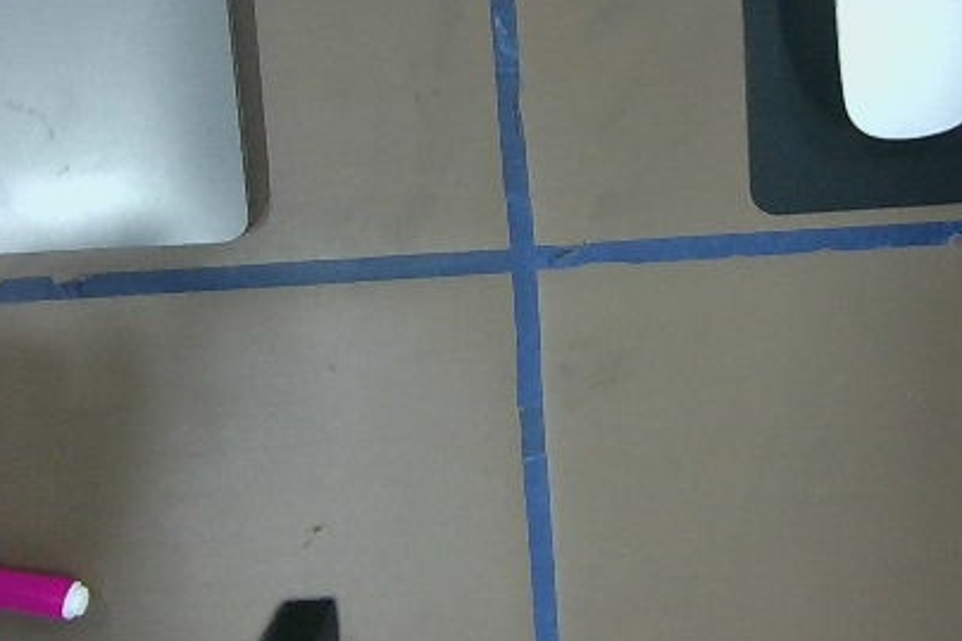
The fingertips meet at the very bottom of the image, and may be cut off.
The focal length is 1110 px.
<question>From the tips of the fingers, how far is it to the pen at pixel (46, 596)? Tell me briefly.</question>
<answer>Something like 15.4 in.</answer>
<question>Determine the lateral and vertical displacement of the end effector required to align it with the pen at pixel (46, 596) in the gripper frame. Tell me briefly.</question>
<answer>Shift 9.3 in to the left and 5.2 in down.</answer>
